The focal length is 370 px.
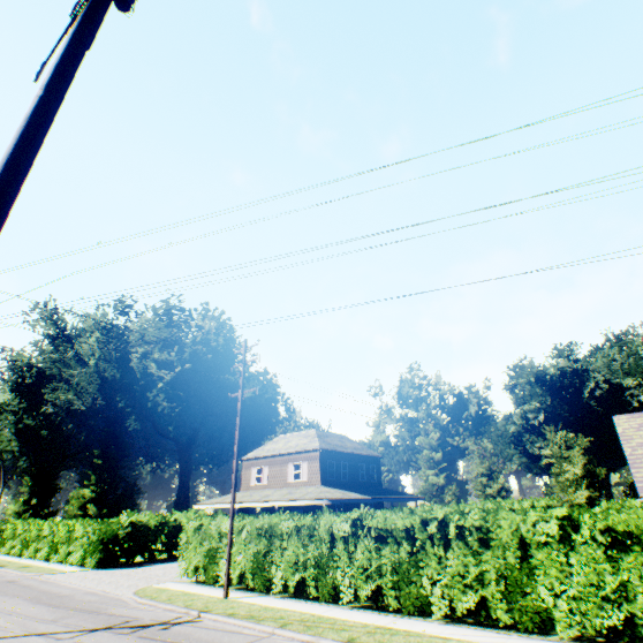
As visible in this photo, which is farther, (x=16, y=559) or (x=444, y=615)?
(x=16, y=559)

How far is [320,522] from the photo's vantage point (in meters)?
15.7

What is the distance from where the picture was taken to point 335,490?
3087 cm

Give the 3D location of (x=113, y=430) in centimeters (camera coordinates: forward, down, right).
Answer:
(5850, 1710, -3248)

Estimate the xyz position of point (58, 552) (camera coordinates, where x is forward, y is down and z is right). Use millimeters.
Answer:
(29963, 18391, -20898)

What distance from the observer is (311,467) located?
32.7 m

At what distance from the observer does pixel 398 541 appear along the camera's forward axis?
44.8ft

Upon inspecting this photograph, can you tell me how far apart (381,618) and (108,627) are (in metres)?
9.40

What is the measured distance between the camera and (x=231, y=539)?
55.8 feet

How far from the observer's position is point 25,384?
2529 inches

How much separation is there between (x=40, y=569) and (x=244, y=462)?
16.9 metres

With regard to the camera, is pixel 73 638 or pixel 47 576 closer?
pixel 73 638

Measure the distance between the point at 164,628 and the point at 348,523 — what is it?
280 inches

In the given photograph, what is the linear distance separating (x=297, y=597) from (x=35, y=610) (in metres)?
10.8

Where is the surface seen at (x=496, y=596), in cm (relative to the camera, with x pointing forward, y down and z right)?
(1114, 827, 525)

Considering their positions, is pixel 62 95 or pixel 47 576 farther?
pixel 47 576

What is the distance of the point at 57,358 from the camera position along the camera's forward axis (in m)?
64.6

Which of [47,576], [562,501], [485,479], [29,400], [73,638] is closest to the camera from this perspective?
[73,638]

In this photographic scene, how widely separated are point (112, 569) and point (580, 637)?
2773cm

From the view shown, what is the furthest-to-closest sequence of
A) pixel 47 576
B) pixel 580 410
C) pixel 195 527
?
pixel 580 410 > pixel 47 576 > pixel 195 527

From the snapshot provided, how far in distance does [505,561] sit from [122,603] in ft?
51.9

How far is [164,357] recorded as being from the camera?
54324 millimetres

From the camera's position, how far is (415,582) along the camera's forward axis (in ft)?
46.6
